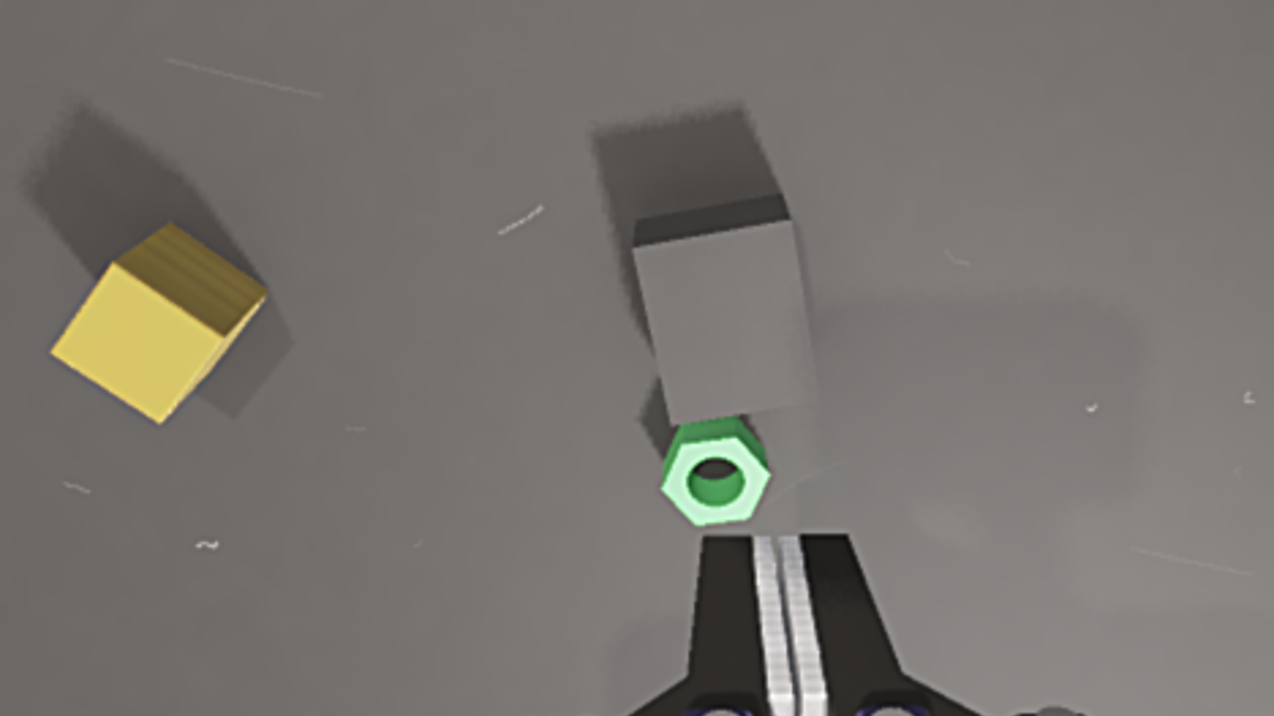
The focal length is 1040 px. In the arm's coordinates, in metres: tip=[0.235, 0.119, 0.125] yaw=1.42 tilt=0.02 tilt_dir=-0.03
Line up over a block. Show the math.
Block: at (725, 308)
Spot straight below the gripper: (742, 346)
Error right in the image ≈ -0.003 m
Error up in the image ≈ 0.009 m
Image right, in the arm's axes = (cos(yaw), sin(yaw)) = (cos(1.42), sin(1.42)) = (0.150, 0.989)
Image up, in the arm's axes = (-sin(yaw), cos(yaw)) = (-0.989, 0.150)
Move = error right × image right + error up × image up = -0.003 × (0.150, 0.989) + 0.009 × (-0.989, 0.150) = (-0.009, -0.002) m
Goal = tip + move = (0.235, 0.119) + (-0.009, -0.002) = (0.226, 0.117) m
Length of the move = √((-0.009)² + (-0.002)²) = 0.009 m
Lined up to begin with (within 0.02 m)? 0.009 < 0.02, so yes
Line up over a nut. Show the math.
Nut: at (714, 491)
Spot straight below the gripper: (742, 346)
Error right in the image ≈ -0.006 m
Error up in the image ≈ -0.039 m
Image right, in the arm's axes = (cos(yaw), sin(yaw)) = (cos(1.42), sin(1.42)) = (0.150, 0.989)
Image up, in the arm's axes = (-sin(yaw), cos(yaw)) = (-0.989, 0.150)
Move = error right × image right + error up × image up = -0.006 × (0.150, 0.989) + (-0.039) × (-0.989, 0.150) = (0.038, -0.012) m
Goal = tip + move = (0.235, 0.119) + (0.038, -0.012) = (0.273, 0.107) m
Length of the move = √(0.038² + (-0.012)²) = 0.040 m
Lined up to begin with (within 0.02 m)? 0.040 ≥ 0.02, so no
